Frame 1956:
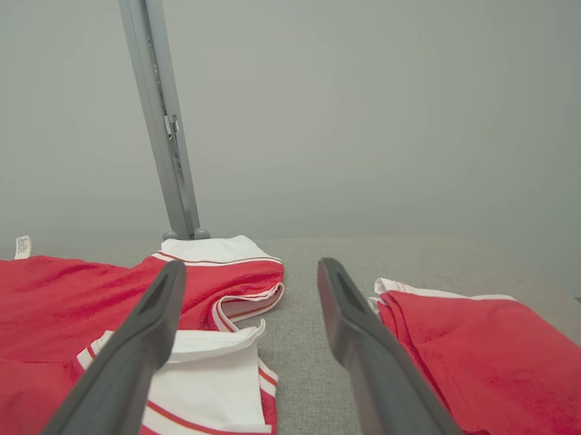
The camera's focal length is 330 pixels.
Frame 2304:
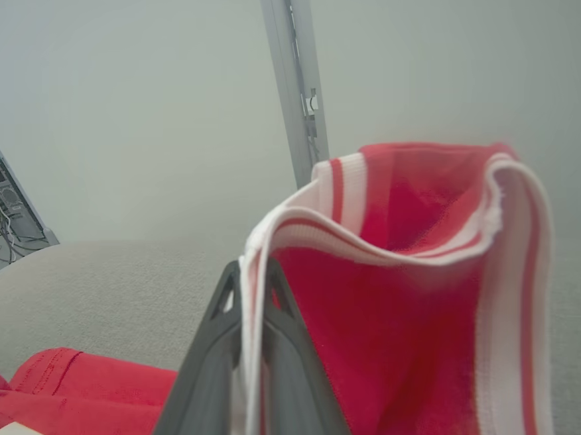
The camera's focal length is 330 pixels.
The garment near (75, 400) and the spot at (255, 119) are 0.560 meters apart.
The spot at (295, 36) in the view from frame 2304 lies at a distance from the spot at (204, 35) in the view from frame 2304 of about 0.173 meters.
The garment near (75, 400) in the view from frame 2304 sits 0.206 meters from the camera.
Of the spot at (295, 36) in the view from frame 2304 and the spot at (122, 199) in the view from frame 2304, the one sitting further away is the spot at (122, 199) in the view from frame 2304.
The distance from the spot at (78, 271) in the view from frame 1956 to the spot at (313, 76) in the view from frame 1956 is 0.519 meters.
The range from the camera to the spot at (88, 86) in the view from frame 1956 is 0.636 meters.
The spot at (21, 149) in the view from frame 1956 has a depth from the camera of 0.687 meters.
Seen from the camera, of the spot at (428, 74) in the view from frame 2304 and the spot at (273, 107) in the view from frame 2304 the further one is the spot at (273, 107) in the view from frame 2304.
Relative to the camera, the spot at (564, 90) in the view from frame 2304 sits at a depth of 0.498 meters.
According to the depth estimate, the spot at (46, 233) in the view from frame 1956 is 0.778 meters from the camera.
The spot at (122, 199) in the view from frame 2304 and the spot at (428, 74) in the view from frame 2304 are 0.785 meters apart.
